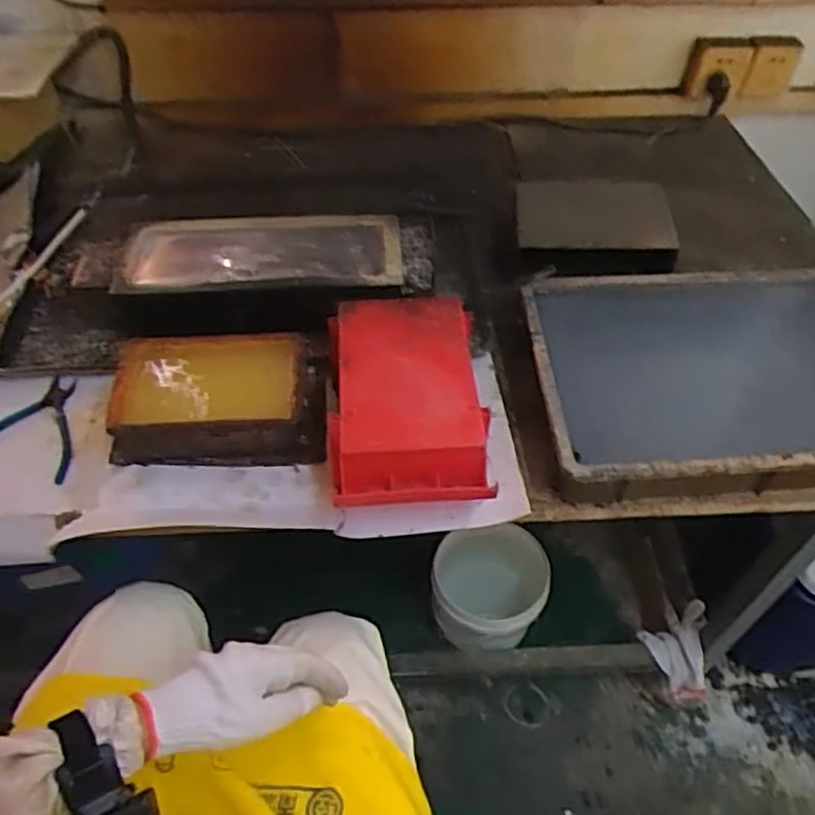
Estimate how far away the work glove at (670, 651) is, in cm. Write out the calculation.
Edges: (668, 600), (668, 702)
Physical span ≈ 18.9 cm
Apparent span = 702 - 600 = 102 px
Focal length ≈ 700 px
Distance = focal length · physical span / apparent span = 700 · 18.9 / 102 = 129.7 cm
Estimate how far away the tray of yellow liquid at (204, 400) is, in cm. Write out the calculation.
Edges: (108, 401), (325, 401)
Physical span ≈ 24.2 cm
Apparent span = 325 - 108 = 217 px
Distance = focal length · physical span / apparent span = 700 · 24.2 / 217 = 78.1 cm
